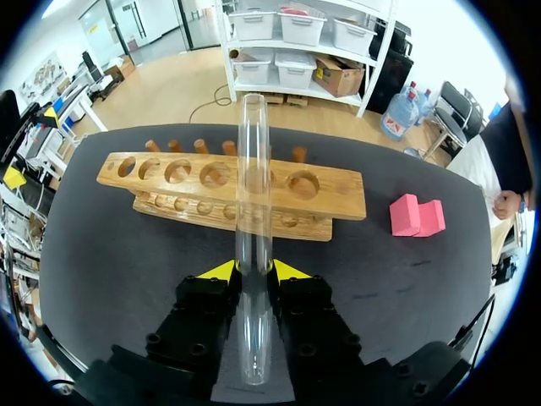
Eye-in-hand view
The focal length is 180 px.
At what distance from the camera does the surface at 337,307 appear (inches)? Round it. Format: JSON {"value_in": 6}
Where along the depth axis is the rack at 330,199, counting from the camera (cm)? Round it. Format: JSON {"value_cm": 11}
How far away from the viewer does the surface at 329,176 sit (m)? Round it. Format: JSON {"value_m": 0.11}
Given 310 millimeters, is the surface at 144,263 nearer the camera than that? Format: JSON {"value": true}
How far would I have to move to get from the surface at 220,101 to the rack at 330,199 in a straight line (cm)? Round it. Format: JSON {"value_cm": 167}
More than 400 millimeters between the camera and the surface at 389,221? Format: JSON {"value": false}
